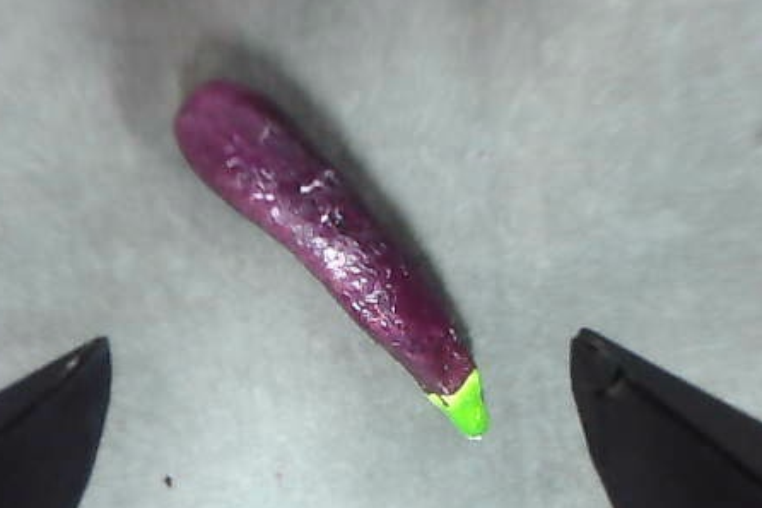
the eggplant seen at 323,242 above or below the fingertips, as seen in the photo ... above
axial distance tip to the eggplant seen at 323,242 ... 5 inches
